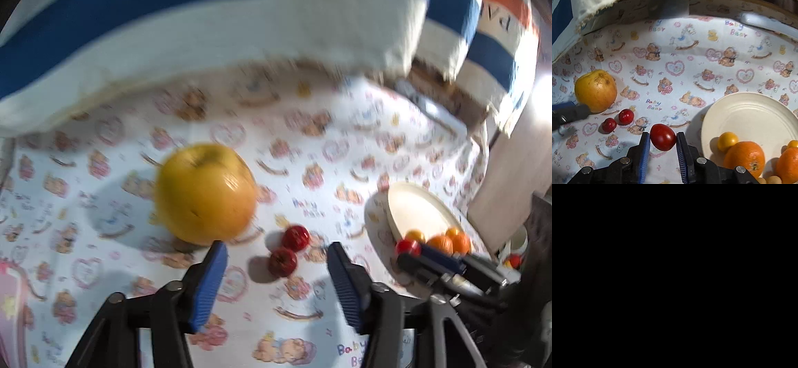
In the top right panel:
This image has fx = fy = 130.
Operator: will need to grip the red tomato seen at 663,137, how wide is it
In mm, please. Number only.
Robot: 27
Operator: At what distance from the camera does the cream plate seen at 748,112 appear? In mm, please. Number only.
Robot: 190
Operator: How far are the red tomato seen at 663,137 and the bear-print tablecloth seen at 684,65 from each other? In mm, please. Number only.
Robot: 151
